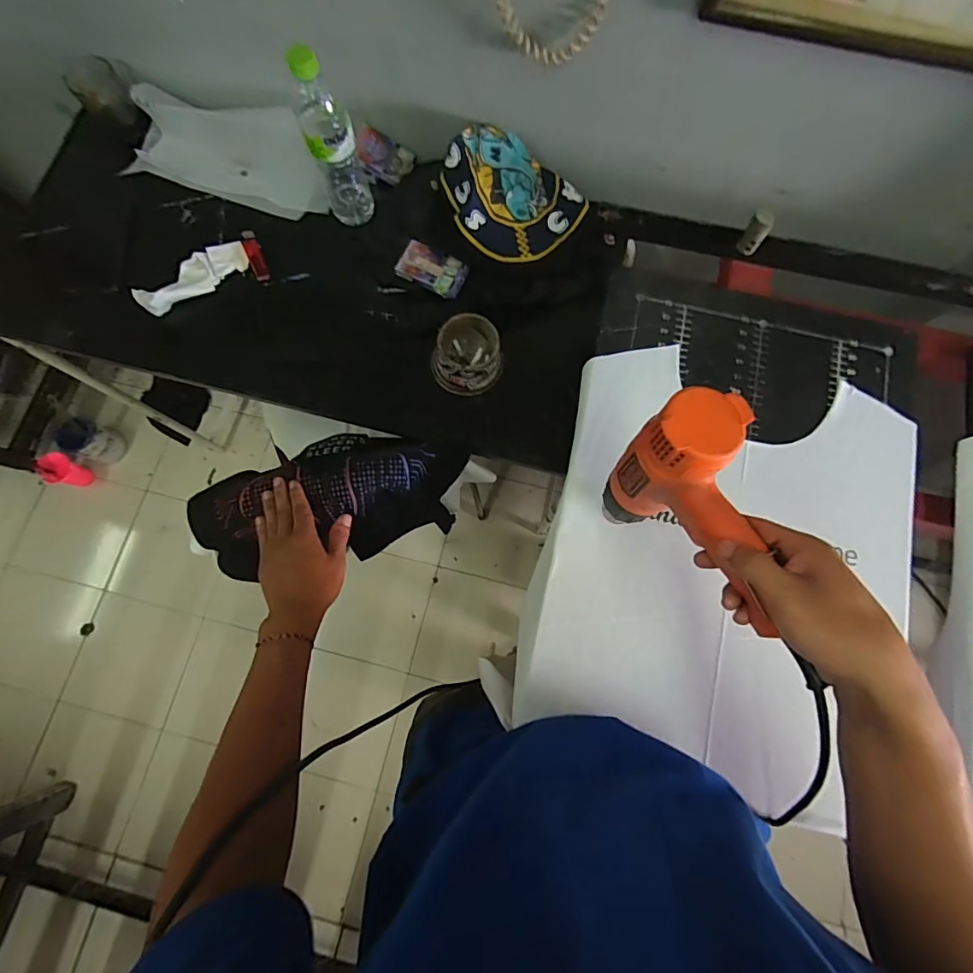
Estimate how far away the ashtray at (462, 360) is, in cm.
68.3
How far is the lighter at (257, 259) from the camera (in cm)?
73.9
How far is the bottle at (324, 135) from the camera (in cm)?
64.4
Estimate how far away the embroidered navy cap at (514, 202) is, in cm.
69.9
